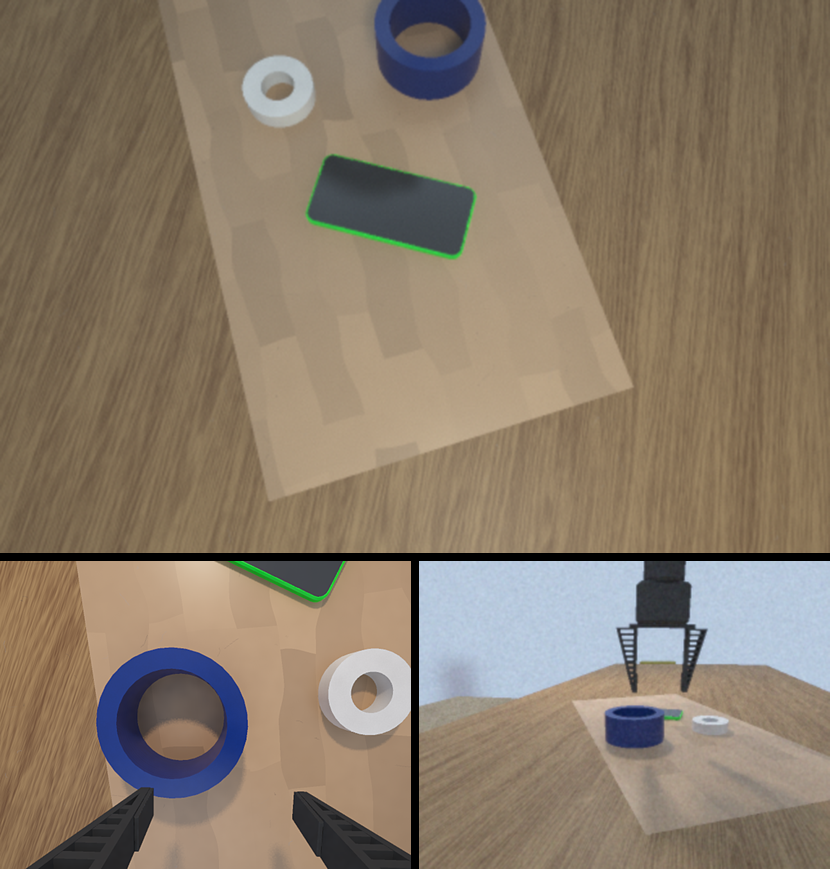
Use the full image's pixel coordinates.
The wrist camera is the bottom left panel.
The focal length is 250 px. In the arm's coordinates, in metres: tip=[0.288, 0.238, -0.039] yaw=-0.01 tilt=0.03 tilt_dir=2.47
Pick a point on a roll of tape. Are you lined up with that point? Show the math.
Roll of tape: pixel (131, 743)
Where the gripper would land: (220, 777)
Error right in the picture ≈ -0.068 m
Error up in the picture ≈ 0.017 m
Picture right, in the arm's axes = (cos(yaw), sin(yaw)) = (cos(-0.01), sin(-0.01)) = (1.000, -0.010)
Picture up, in the arm's axes = (-sin(yaw), cos(yaw)) = (0.010, 1.000)
Move = error right · picture right + error up · picture up = -0.068 · (1.000, -0.010) + 0.017 · (0.010, 1.000) = (-0.068, 0.018) m
Goal = tip + move = (0.288, 0.238) + (-0.068, 0.018) = (0.220, 0.256) m
Distance to move = √((-0.068)² + 0.018²) = 0.070 m
Lined up (within 0.02 m)? 0.070 ≥ 0.02, so no
